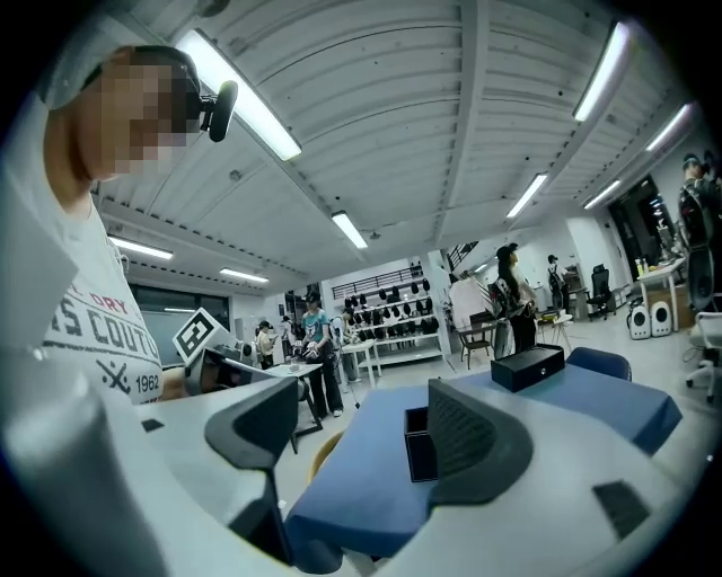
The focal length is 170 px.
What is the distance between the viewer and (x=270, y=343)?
2.930 m

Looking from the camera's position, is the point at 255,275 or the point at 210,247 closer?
the point at 210,247

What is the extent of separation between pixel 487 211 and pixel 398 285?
2.587m

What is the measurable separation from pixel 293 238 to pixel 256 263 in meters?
1.098

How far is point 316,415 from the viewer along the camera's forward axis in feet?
5.009

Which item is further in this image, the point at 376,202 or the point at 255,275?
the point at 255,275

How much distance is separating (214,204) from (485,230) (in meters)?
5.607

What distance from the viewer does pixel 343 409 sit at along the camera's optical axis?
2.003 meters

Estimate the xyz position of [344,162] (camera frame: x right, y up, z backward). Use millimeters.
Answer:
(-200, 1500, -1685)

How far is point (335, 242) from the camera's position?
3.416 meters

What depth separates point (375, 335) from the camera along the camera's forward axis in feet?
12.245

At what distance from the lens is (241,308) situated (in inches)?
157.77

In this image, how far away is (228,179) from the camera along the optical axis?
4.681 ft

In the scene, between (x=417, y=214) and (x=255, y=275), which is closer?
(x=417, y=214)

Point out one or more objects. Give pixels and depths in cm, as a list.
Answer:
- holder (413, 443): 21.2 cm

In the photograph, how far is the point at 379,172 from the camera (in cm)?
191.7

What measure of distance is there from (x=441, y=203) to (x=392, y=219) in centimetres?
95.4

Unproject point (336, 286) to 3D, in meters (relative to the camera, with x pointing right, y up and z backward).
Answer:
(-0.651, 0.140, -4.356)
